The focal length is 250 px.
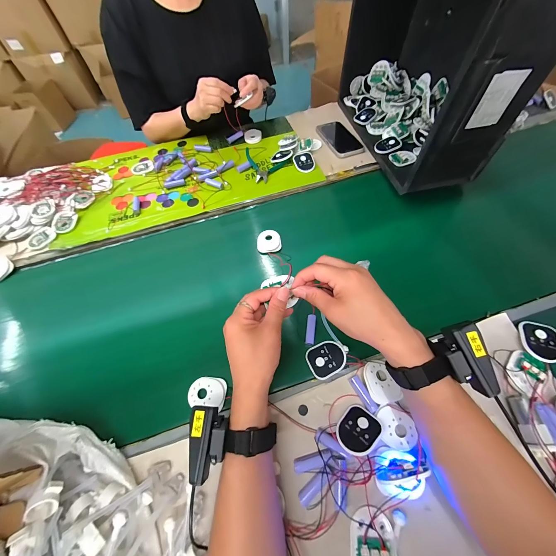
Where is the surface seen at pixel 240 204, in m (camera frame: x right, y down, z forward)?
(-0.090, -0.174, 0.585)

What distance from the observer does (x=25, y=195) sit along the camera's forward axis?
1.970ft

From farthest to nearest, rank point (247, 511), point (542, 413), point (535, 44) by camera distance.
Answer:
point (535, 44)
point (542, 413)
point (247, 511)

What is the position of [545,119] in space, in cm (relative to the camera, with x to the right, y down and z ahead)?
(73.8, -43.6, 67.9)

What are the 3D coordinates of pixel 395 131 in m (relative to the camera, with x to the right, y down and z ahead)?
(0.296, -0.370, 0.623)

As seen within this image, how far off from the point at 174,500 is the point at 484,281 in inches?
30.02

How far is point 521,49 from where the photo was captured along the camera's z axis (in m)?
0.357

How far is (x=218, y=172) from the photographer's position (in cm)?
63.7

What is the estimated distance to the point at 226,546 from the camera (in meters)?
0.232

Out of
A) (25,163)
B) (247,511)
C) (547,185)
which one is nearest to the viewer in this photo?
(247,511)

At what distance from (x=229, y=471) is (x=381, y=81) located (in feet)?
3.105

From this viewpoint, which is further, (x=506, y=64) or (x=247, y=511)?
(x=506, y=64)

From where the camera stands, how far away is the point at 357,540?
28.0 cm

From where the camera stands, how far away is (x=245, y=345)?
0.938ft

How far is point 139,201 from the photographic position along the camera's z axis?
60.4cm

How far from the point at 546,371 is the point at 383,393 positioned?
229 millimetres

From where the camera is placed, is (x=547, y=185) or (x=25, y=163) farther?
(x=25, y=163)

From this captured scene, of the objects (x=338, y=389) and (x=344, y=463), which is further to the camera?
(x=338, y=389)

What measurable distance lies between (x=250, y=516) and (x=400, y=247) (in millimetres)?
743

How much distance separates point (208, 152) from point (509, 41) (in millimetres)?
626

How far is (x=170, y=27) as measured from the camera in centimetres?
61.3

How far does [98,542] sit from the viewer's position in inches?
9.98

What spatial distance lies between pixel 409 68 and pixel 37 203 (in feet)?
3.417
